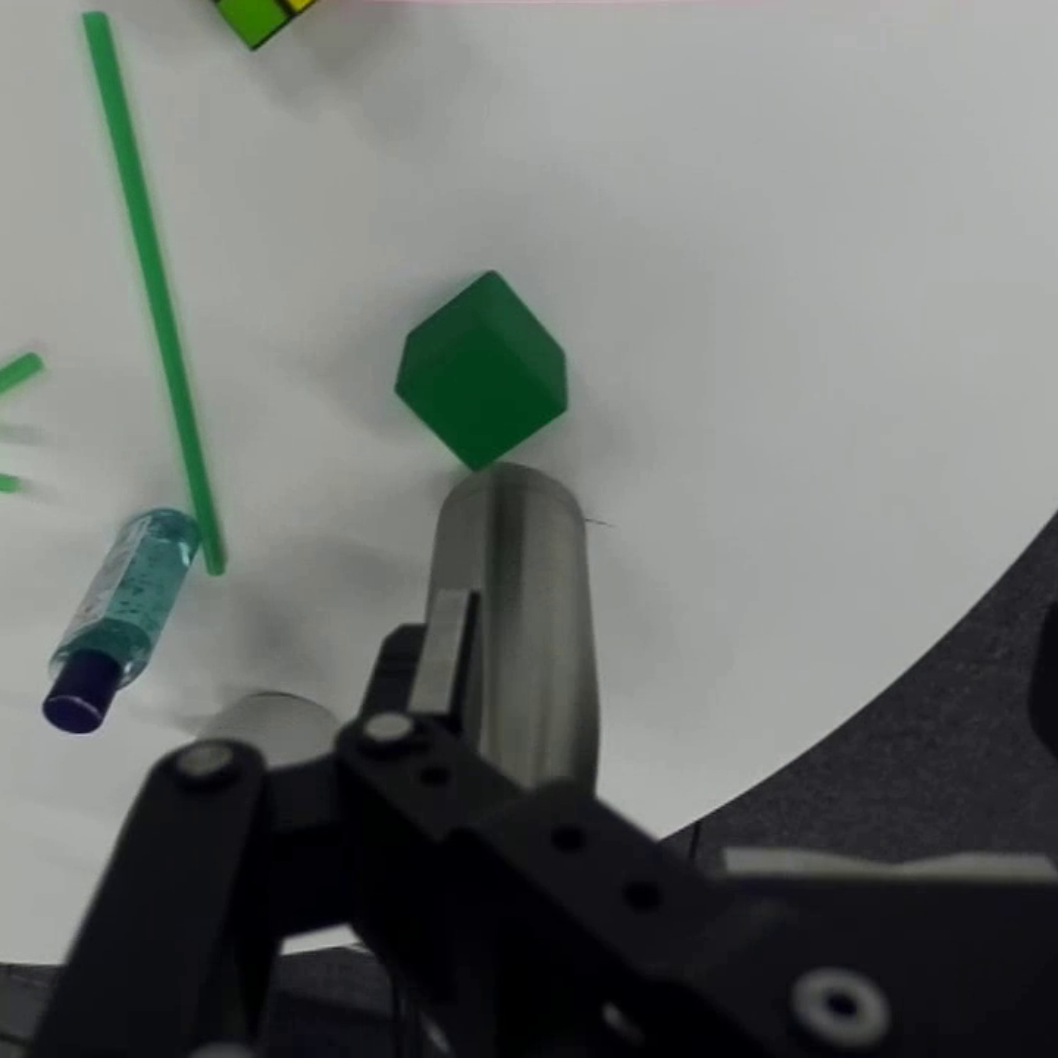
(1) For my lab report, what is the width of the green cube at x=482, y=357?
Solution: 2.5 inches
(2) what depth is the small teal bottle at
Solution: 18.2 inches
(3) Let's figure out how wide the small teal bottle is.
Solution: 1.5 inches
